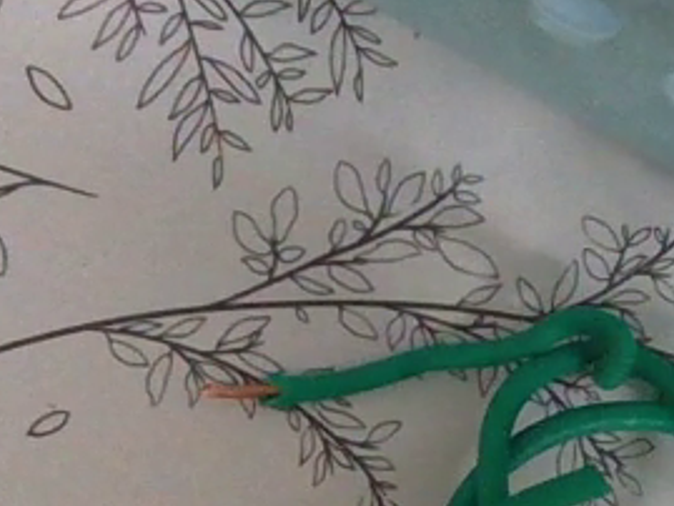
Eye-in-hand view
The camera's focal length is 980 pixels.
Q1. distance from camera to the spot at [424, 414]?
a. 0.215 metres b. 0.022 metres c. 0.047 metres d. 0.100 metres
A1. d

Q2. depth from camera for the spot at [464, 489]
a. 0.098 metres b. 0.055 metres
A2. a

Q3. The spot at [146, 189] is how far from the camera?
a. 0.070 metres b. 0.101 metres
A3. b

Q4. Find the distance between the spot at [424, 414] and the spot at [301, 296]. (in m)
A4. 0.018 metres

